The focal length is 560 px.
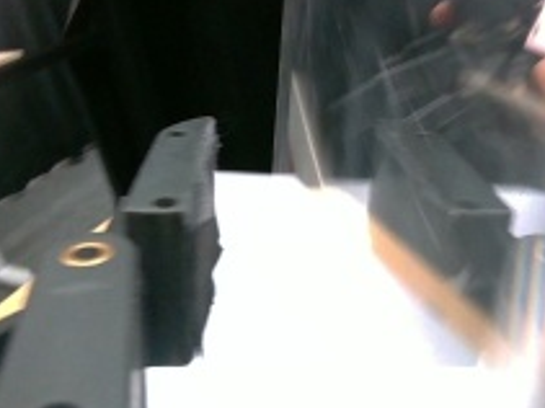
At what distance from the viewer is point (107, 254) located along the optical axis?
77 mm

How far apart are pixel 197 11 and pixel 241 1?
0.325 ft

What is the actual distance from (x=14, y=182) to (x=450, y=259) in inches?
84.66

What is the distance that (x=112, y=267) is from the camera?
0.074 metres

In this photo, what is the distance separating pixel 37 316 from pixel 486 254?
5.8cm

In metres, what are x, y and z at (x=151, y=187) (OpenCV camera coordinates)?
(-0.019, -0.003, 0.089)

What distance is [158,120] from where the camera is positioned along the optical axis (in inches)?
50.17

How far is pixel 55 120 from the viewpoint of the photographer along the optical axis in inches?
82.85

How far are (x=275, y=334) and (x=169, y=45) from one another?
2.894 feet

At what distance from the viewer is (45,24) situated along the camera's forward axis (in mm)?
1477

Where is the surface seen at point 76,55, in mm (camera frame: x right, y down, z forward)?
(-435, -329, 1223)

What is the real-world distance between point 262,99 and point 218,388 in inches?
33.65

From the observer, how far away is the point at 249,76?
1.166 m

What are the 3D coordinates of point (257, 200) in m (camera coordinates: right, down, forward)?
(-0.019, -0.005, 0.670)

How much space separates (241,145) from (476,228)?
119.2 centimetres

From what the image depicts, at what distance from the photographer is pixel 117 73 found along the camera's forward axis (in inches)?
47.21

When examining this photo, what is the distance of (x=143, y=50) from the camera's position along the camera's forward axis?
119.7 centimetres

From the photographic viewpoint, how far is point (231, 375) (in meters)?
0.414
